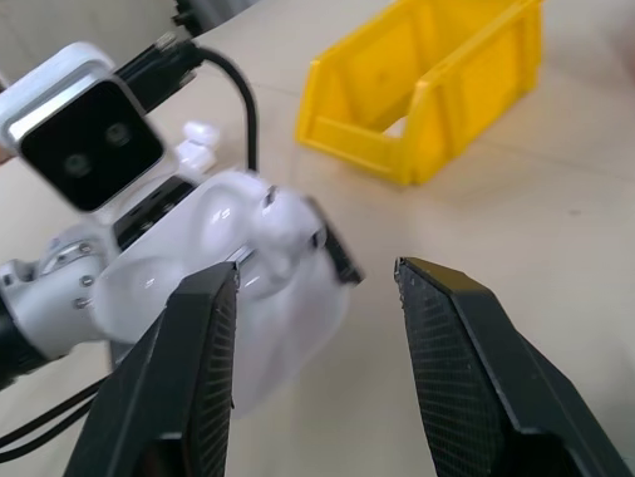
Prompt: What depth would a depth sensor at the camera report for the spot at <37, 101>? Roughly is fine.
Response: 16 cm.

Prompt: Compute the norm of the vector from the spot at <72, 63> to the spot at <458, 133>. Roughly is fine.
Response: 27 cm.

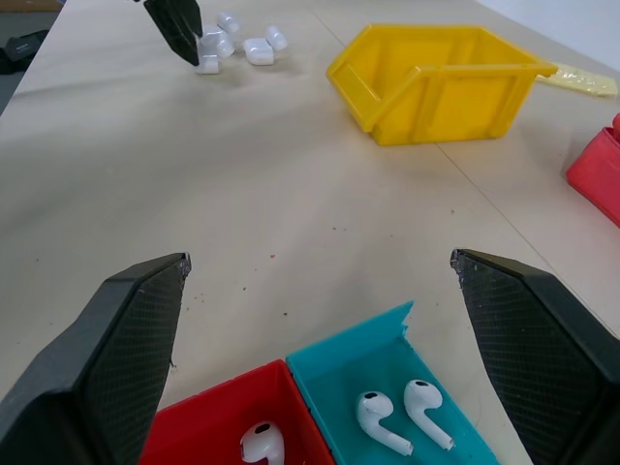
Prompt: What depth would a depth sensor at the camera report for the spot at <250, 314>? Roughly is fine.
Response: 23 cm.

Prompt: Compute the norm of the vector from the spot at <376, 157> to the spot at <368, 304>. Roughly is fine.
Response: 18 cm.

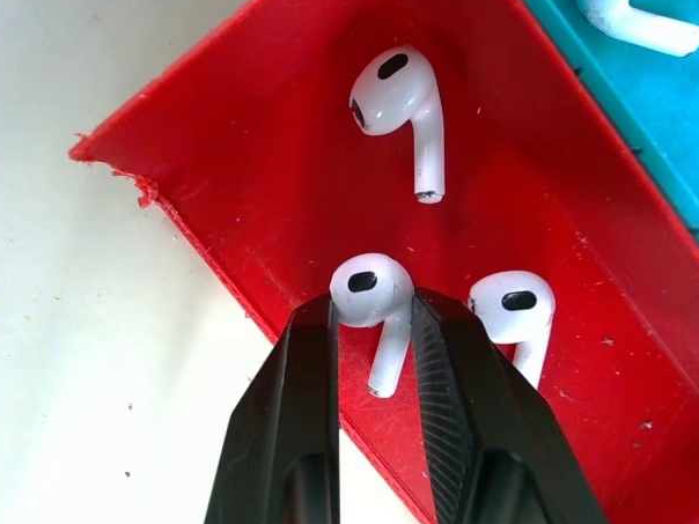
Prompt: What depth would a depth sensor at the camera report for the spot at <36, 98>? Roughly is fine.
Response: 12 cm.

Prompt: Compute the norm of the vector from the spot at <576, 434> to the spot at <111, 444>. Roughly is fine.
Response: 13 cm.

